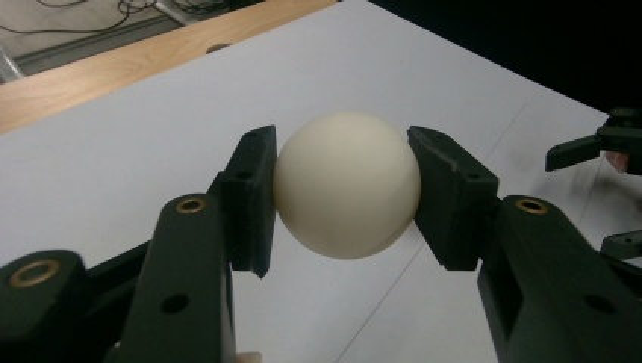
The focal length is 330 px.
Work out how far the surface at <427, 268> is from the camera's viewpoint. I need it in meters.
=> 0.234
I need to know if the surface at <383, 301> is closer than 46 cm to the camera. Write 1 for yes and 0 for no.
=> 1
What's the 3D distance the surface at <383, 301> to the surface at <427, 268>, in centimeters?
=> 4.4
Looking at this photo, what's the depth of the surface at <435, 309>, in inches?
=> 8.5
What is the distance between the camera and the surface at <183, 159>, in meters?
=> 0.266
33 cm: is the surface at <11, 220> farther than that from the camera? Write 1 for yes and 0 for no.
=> 0
